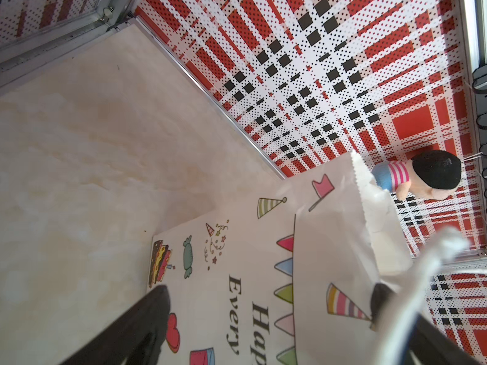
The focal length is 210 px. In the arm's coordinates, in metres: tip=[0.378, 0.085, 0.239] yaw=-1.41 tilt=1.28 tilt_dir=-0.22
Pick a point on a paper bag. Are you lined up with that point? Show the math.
Paper bag: pixel (267, 270)
Going straight down, the gripper lands at: (96, 318)
Gap right in the picture ≈ 0.024 m
Gap up in the picture ≈ 0.017 m
Picture right, in the arm's axes = (cos(yaw), sin(yaw)) = (cos(-1.41), sin(-1.41)) = (0.160, -0.987)
Picture up, in the arm's axes = (-sin(yaw), cos(yaw)) = (0.987, 0.160)
Move = gap right × picture right + gap up × picture up = 0.024 × (0.160, -0.987) + 0.017 × (0.987, 0.160) = (0.021, -0.021) m
New position = tip + move = (0.378, 0.085) + (0.021, -0.021) = (0.399, 0.064) m
Length of the move = √(0.021² + (-0.021)²) = 0.030 m
Lined up (within 0.02 m)? 0.030 ≥ 0.02, so no
